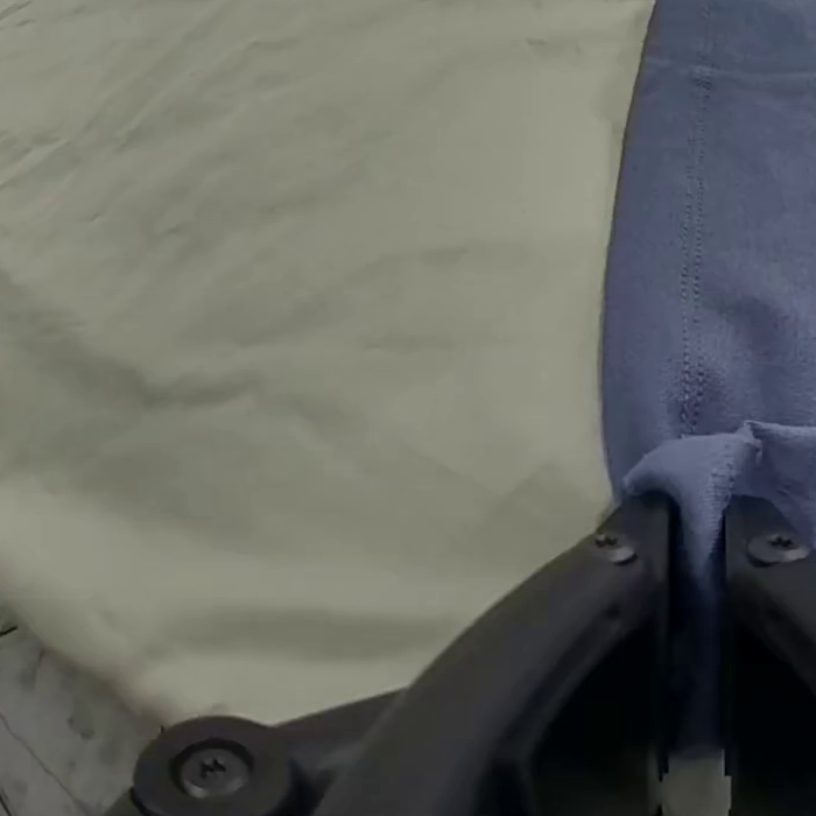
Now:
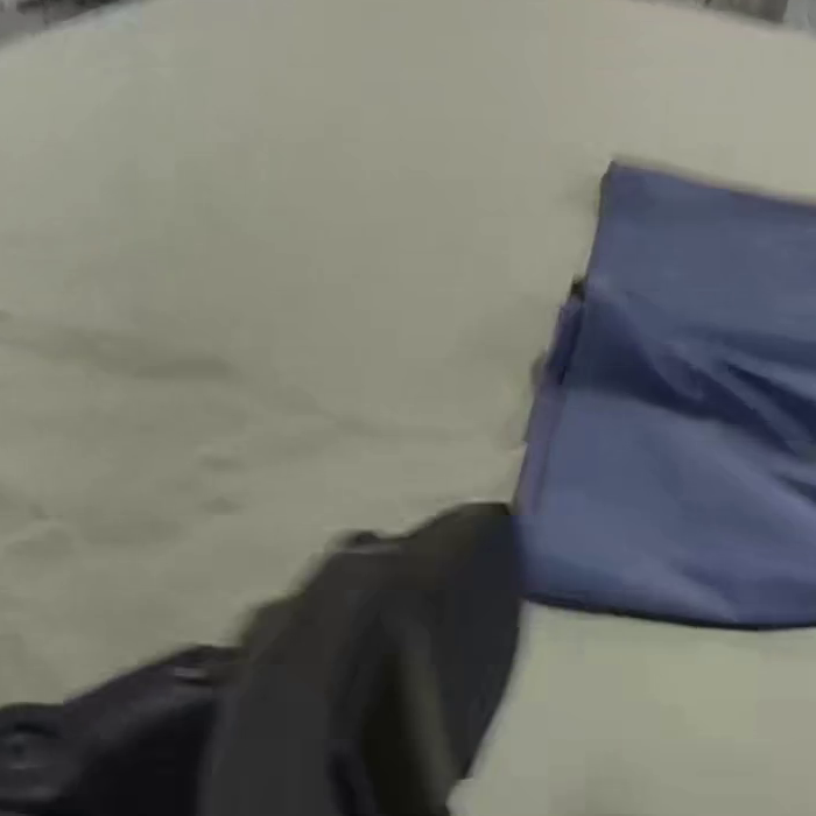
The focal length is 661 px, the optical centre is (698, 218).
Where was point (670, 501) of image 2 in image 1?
[807, 52]
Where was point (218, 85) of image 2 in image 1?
out of view
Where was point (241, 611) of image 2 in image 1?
[278, 178]
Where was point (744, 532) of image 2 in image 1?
out of view
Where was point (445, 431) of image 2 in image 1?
out of view
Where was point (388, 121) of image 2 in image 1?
out of view
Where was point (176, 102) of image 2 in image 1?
out of view
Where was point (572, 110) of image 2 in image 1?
out of view
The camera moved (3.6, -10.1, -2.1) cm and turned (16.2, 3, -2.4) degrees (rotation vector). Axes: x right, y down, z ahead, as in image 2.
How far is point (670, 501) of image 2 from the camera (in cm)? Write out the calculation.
Match in image 1: (807, 52)
Lens distortion: too large to triangulate
Estimated depth ≈ 23.9 cm
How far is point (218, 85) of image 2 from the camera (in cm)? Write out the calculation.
Match in image 1: out of view, so can't triangulate
Estimated depth ≈ 47.2 cm
